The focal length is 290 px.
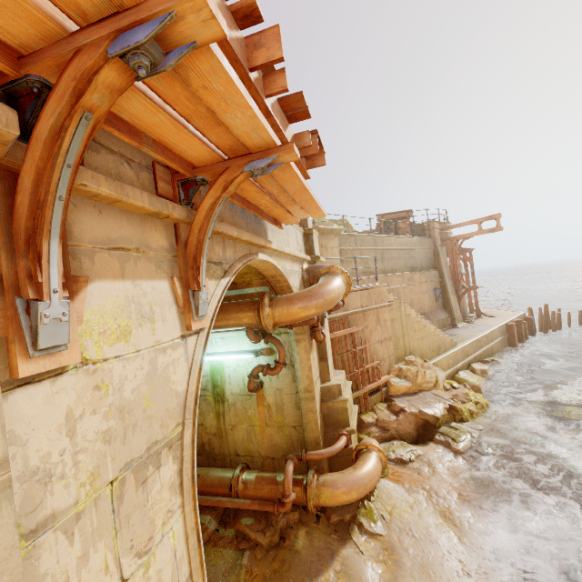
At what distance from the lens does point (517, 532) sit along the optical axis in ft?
18.9

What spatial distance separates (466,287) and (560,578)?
16339mm

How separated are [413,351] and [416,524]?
628cm

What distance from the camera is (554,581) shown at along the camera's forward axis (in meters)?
5.02

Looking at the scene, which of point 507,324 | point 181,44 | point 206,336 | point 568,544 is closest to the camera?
point 181,44

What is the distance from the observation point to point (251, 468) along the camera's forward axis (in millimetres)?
6418

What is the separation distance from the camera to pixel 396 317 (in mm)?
10641

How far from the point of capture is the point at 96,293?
5.12 feet

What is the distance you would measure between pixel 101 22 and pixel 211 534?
24.2 ft

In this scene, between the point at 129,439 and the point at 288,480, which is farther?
the point at 288,480

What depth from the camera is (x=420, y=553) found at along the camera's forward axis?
526 centimetres

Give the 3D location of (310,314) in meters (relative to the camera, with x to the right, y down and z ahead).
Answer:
(0.33, 0.39, 4.88)

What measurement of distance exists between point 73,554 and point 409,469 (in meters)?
7.94

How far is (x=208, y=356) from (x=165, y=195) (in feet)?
16.0

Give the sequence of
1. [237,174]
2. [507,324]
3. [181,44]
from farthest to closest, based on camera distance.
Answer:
[507,324] > [237,174] > [181,44]

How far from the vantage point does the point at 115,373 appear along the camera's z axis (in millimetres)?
1609

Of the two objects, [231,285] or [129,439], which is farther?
[231,285]

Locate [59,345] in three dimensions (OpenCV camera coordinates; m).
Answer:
(-1.00, 0.23, 1.26)

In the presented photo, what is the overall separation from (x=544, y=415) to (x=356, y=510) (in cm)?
838

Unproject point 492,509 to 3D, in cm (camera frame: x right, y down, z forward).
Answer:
(431, 468, 622)

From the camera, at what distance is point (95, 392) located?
1490 millimetres

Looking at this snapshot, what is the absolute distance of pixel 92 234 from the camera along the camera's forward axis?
5.17ft

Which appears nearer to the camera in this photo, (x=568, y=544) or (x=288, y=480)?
(x=288, y=480)
